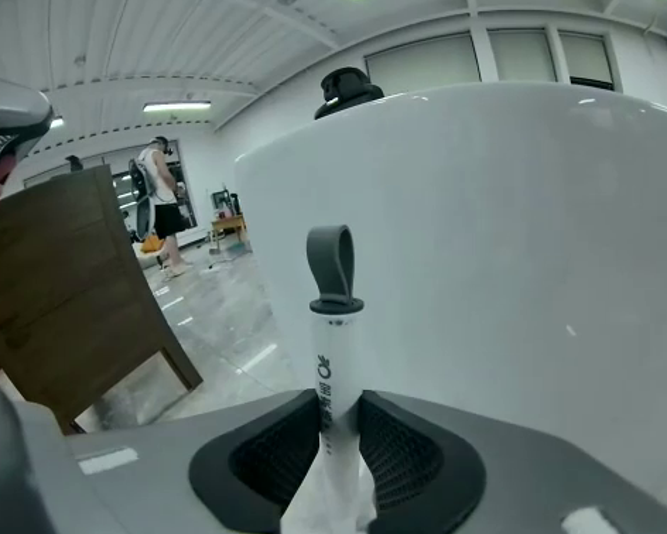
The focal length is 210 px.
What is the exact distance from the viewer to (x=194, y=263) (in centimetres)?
255.6

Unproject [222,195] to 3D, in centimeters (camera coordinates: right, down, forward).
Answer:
(-259.4, -169.3, 460.6)

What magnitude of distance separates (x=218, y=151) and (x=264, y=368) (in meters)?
5.627

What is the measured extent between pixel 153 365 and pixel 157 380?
14.0cm

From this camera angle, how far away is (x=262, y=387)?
0.582 metres

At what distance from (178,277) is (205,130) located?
420.8 centimetres

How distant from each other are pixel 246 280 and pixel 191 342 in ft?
2.282

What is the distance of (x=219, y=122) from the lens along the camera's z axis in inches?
167.11

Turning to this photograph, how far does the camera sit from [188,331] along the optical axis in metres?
0.961

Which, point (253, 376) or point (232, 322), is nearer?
point (253, 376)

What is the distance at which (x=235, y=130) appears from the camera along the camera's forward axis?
426.0 cm

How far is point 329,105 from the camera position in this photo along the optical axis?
97.9 cm

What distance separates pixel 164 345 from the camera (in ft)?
1.725

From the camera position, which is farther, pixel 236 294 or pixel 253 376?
pixel 236 294

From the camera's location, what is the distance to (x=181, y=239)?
4169 mm

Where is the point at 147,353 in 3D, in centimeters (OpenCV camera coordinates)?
(-53.4, 23.8, 46.9)
